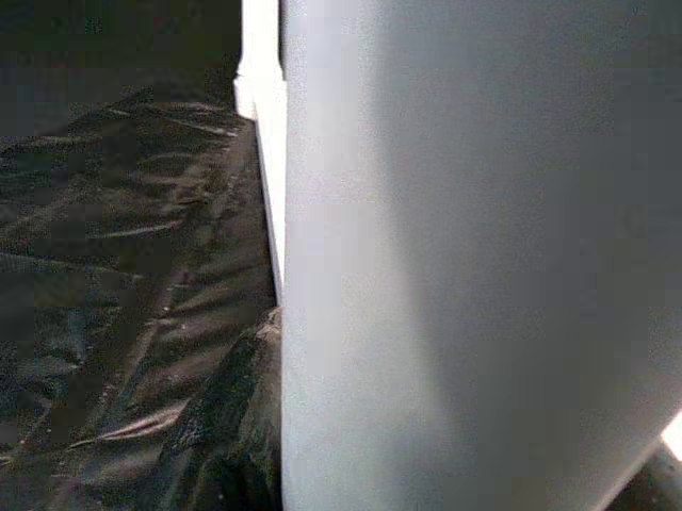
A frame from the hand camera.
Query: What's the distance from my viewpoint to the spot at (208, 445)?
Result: 61 mm.
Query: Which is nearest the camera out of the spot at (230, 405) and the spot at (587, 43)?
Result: The spot at (587, 43).
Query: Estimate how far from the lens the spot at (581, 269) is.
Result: 47 mm.
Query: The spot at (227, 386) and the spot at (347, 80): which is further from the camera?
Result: The spot at (227, 386).
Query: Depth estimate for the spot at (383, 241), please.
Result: 51 mm.
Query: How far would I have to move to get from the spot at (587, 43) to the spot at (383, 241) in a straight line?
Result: 27 mm.
